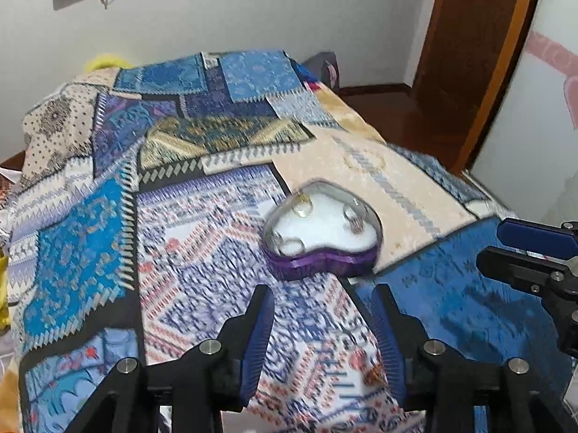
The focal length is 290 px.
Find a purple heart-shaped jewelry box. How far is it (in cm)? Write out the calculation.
Position in the image: (322, 231)
Edge pixels: (261, 231), (382, 226)
Size in pixels = sqrt((382 - 261)^2 + (231 - 226)^2) = 121 px
Real size ≈ 10.1 cm
Distance from the camera = focal length * real size / size in pixels = 290 * 10.1 / 121 = 24.2 cm
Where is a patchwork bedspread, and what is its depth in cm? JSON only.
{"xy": [88, 246], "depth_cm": 22.2}
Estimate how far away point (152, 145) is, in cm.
32.5
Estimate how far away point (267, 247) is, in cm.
22.5
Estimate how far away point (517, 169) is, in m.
1.033
